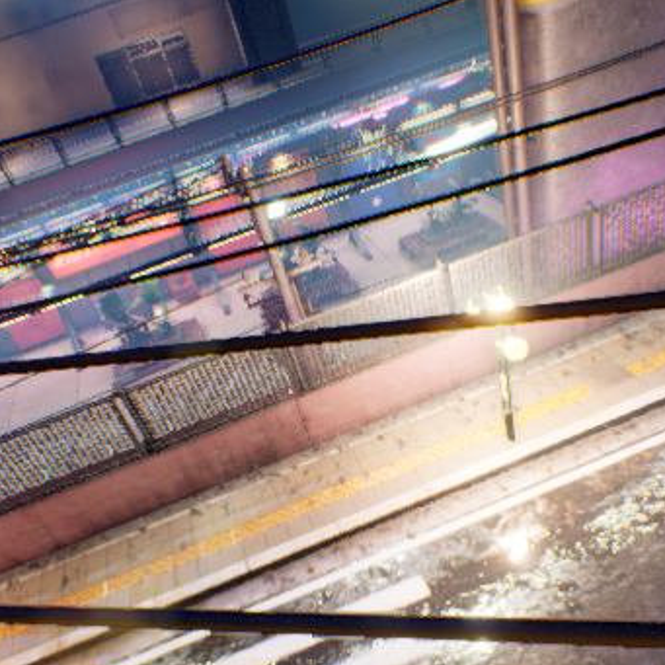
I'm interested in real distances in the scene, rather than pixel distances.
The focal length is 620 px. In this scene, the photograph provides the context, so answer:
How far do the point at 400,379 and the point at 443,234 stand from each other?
19.3 m

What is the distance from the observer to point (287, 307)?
1134 centimetres

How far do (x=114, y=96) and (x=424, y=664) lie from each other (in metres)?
50.3

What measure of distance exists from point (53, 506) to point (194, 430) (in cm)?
245

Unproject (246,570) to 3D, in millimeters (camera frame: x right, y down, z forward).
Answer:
(-1199, 3344, 8286)

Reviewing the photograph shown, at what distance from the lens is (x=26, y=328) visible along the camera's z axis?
31059 mm

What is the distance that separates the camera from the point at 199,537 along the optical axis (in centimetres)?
908

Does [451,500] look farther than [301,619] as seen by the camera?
Yes

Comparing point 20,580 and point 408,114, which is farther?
point 408,114

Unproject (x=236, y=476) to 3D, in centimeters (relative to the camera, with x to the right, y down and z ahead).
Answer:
(-156, 241, 997)

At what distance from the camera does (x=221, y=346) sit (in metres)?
1.61

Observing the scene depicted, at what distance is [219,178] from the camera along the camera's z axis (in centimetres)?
3101

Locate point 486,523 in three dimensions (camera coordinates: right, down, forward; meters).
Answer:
(2.11, 2.64, 8.19)

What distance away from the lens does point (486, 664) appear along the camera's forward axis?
6488 millimetres

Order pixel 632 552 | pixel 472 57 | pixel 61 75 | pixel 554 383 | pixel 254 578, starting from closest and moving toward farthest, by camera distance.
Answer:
pixel 632 552
pixel 254 578
pixel 554 383
pixel 472 57
pixel 61 75

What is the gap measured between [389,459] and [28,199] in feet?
83.3

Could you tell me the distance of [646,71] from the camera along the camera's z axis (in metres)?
10.9

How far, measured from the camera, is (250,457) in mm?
9886

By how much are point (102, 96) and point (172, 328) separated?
26719 millimetres

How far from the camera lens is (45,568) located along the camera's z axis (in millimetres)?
9358

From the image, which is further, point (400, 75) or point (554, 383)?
point (400, 75)

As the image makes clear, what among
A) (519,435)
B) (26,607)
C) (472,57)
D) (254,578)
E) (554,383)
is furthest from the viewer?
(472,57)

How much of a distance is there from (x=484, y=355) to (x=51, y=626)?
7767 millimetres
